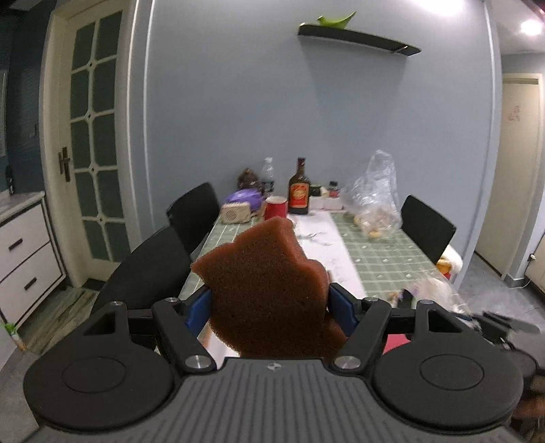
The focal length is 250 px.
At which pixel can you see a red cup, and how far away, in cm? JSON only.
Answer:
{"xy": [275, 208], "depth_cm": 98.1}

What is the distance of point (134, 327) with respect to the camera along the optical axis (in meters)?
0.086

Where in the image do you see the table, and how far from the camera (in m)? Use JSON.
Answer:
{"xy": [385, 259], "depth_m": 0.778}

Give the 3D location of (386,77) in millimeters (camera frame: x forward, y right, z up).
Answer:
(1010, 560, 748)

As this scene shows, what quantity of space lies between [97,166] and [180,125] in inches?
27.95

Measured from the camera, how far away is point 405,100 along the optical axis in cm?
105.1

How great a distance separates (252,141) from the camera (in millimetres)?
1157

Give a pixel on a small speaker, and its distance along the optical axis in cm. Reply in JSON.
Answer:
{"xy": [234, 213], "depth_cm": 98.0}

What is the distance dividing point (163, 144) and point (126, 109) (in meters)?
0.303

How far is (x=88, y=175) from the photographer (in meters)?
1.343

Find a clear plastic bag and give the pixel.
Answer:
[376,201]

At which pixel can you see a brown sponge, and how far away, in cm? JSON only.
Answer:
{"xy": [265, 290], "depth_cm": 12.5}

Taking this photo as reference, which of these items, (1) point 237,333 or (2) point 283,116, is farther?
(2) point 283,116

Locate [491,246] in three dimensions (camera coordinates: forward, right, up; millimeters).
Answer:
(2060, 2430, -211)

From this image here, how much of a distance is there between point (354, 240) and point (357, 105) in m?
0.667

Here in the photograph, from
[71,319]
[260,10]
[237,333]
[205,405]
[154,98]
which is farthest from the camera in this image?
[71,319]

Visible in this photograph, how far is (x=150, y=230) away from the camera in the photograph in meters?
1.347

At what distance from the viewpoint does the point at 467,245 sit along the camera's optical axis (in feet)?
4.536

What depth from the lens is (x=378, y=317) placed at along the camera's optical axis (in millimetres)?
85

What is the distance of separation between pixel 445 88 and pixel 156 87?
1.526 metres

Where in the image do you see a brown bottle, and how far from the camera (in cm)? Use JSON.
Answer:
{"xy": [298, 193], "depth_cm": 107.4}

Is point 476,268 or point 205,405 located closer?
point 205,405

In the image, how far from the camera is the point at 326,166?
3.938ft
